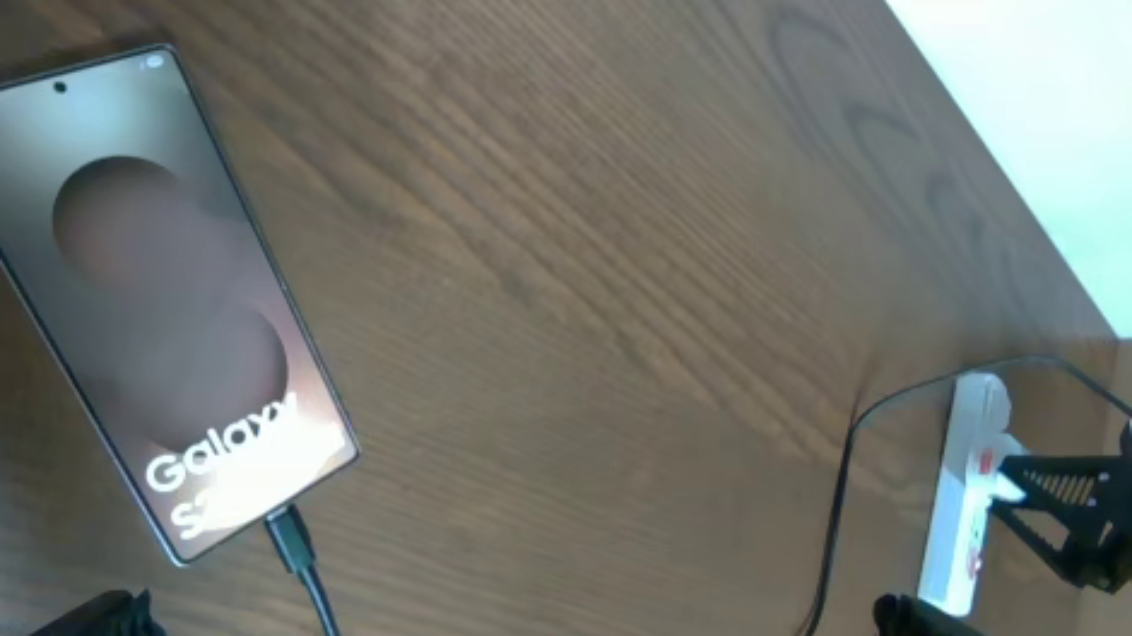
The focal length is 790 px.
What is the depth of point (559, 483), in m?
0.39
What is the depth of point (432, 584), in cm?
34.3
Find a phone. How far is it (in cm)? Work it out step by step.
Location: (78, 148)
Opposite edges: (39, 75), (285, 500)
Span in pixels = √((285 - 39)² + (500 - 75)²) = 491 px
Real span ≈ 15.8 cm
Depth = focal length · real span / span in pixels = 790 · 15.8 / 491 = 25.4 cm
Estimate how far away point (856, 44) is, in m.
0.56
